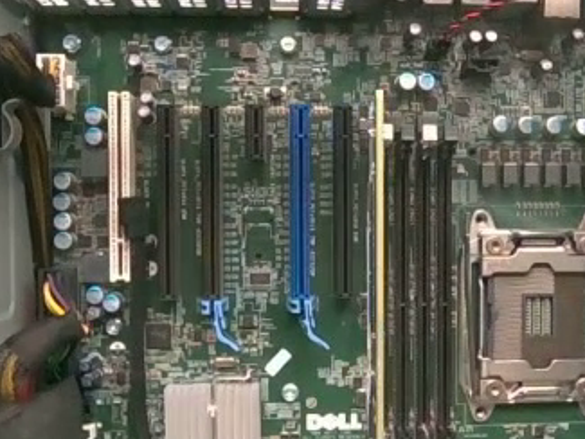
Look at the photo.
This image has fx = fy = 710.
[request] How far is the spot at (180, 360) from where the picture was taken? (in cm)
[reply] It's roughly 33.8 centimeters from the lens.
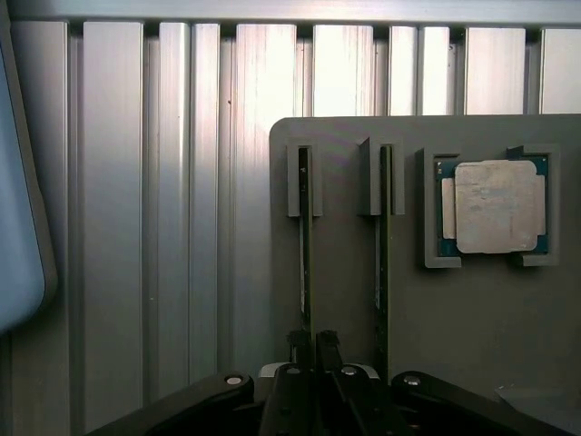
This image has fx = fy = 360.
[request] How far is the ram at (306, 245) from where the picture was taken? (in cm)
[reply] It's roughly 16.8 centimeters from the lens.
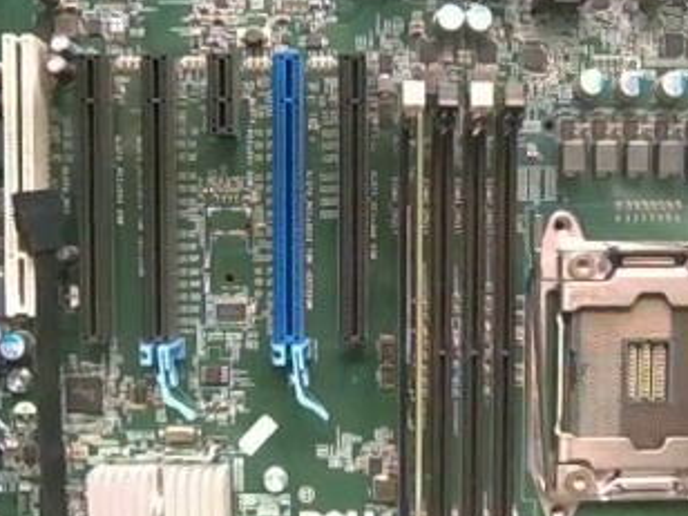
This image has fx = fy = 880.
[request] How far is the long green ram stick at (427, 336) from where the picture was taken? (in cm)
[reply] It's roughly 28.3 centimeters from the lens.
